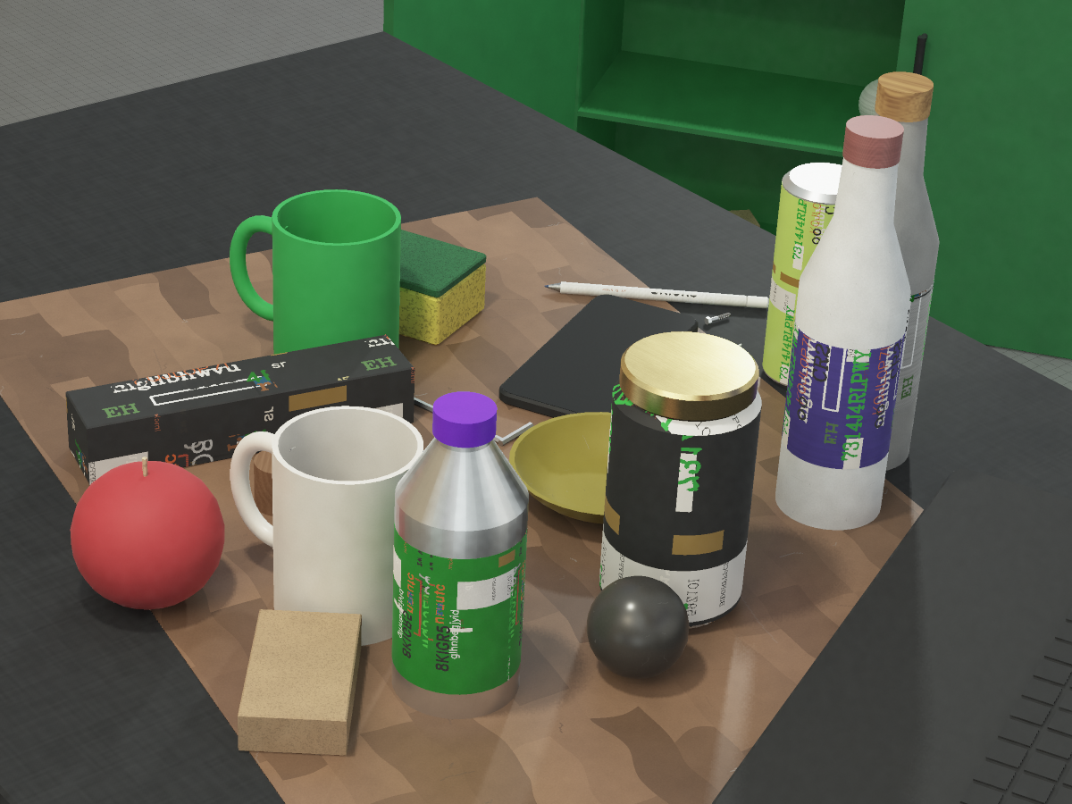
Prompt: Determine the physical width of the bottle at (x=459, y=567). A rough figure will do.
Response: 6 cm

Prompt: What is the real-world size of the jar at (x=682, y=469) at its longest? A rough figure will do.
Response: 13 cm

Prompt: With the gripper opened to 10 cm, will the ball at (x=638, y=627) fit between the fingers?
Response: yes

Prompt: how wide the jar at (x=682, y=469) is? A rough figure will do.
Response: 7 cm

Prompt: How long would the bottle at (x=459, y=567) be if I held it up to a ruler? A rough figure will do.
Response: 17 cm

